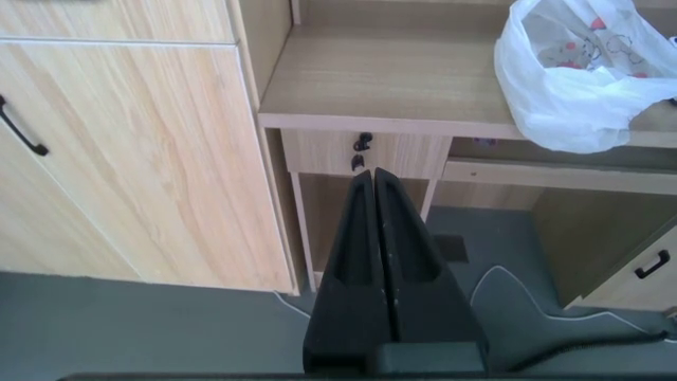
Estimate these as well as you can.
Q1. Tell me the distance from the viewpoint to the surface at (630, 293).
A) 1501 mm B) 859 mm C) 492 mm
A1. B

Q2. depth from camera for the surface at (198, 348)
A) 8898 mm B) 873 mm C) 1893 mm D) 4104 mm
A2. B

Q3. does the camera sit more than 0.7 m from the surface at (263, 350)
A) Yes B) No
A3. A

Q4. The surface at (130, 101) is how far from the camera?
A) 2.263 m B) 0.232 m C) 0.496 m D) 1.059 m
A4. C

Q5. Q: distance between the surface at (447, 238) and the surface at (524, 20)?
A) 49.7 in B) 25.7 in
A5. B

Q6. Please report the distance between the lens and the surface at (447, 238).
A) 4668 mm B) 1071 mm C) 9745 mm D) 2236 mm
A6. B

